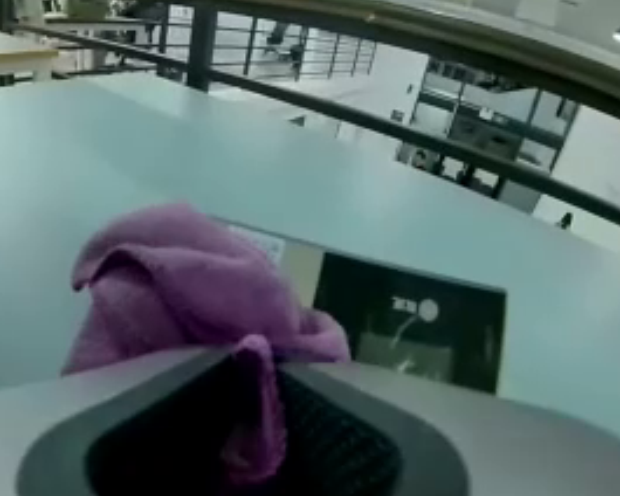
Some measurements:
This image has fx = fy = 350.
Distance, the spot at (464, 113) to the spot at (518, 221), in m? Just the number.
6.84
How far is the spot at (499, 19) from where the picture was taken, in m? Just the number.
4.70
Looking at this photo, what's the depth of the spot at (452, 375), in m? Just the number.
0.16
